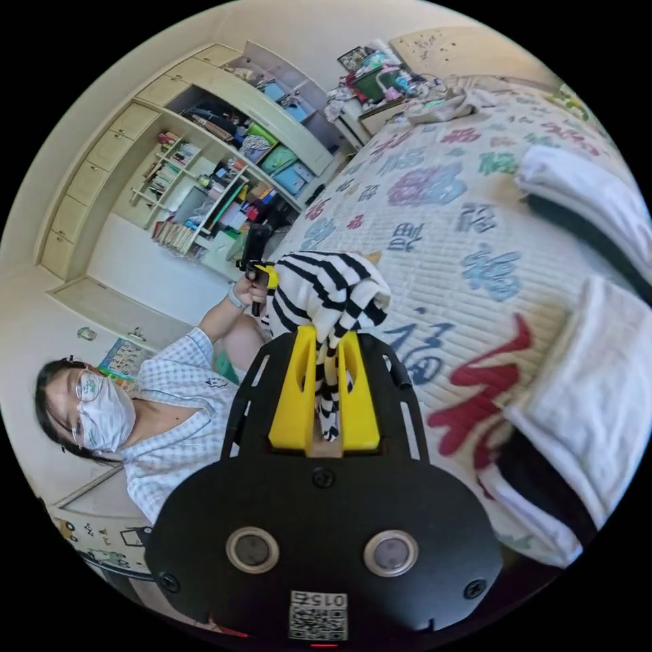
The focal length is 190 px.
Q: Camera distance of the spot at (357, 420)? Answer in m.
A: The depth is 0.065 m.
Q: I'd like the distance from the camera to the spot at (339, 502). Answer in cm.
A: That's 3.8 cm.
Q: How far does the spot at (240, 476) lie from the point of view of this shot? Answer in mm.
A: Its depth is about 43 mm.
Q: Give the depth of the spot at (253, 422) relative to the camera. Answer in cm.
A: Somewhere near 6.4 cm.
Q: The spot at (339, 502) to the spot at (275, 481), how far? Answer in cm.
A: I get 1.9 cm.
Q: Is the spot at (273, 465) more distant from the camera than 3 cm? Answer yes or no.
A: yes
